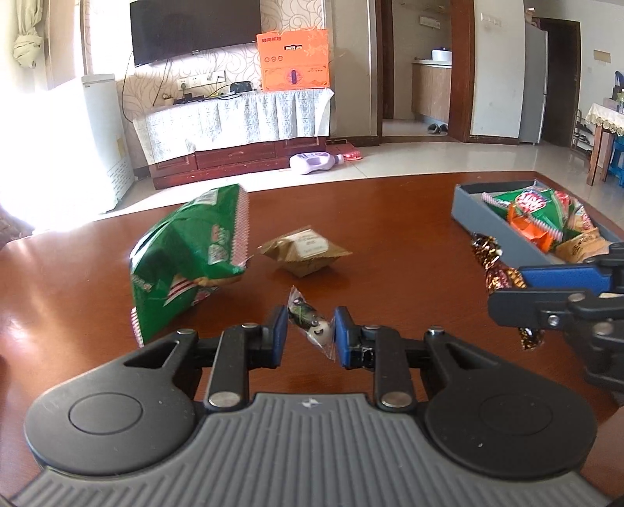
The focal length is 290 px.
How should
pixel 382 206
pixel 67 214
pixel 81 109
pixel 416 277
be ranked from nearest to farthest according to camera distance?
pixel 416 277 < pixel 382 206 < pixel 81 109 < pixel 67 214

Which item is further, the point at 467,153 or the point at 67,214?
the point at 467,153

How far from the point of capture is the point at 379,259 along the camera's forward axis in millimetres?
266

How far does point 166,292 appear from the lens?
0.19 metres

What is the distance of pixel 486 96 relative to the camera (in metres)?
2.17

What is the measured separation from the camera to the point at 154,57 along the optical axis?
4.822 ft

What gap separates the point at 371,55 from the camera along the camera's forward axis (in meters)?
1.83

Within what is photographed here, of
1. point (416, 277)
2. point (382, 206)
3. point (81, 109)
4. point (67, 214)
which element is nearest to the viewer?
point (416, 277)

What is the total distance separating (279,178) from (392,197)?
1.38m

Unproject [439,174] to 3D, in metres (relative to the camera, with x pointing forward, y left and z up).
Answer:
(0.446, -0.218, 0.114)

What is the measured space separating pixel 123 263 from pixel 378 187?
13.69 inches

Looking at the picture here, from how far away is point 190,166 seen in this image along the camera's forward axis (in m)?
1.68

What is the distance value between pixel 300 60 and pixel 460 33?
174.1cm

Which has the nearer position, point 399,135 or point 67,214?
point 67,214

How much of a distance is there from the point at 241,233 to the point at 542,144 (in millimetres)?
4236

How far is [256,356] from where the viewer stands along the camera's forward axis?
0.10m

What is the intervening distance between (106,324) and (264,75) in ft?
5.44

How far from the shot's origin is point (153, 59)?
1.47m

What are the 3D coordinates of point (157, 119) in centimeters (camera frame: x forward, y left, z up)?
(144.5, 90.3, 72.5)

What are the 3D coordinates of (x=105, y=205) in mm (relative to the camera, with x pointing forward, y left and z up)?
(1439, 1235, 224)

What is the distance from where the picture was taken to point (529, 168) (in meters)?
1.84

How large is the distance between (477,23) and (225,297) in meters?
2.98

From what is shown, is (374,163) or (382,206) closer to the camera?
(382,206)
